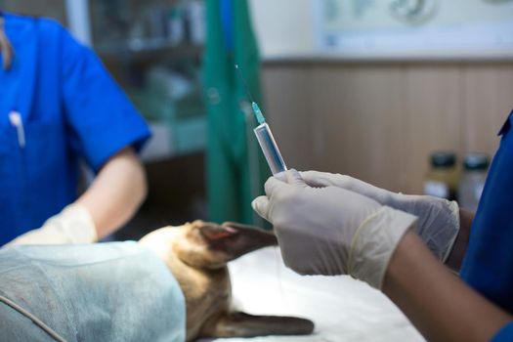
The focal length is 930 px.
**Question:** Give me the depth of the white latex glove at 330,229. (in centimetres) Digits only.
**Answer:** 97

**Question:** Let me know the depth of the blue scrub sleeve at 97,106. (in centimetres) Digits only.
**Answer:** 154

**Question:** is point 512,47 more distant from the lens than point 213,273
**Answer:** Yes.

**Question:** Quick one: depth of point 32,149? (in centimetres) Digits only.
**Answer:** 149

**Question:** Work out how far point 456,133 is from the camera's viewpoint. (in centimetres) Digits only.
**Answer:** 165

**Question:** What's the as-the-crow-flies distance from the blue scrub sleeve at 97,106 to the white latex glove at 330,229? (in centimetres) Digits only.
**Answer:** 68

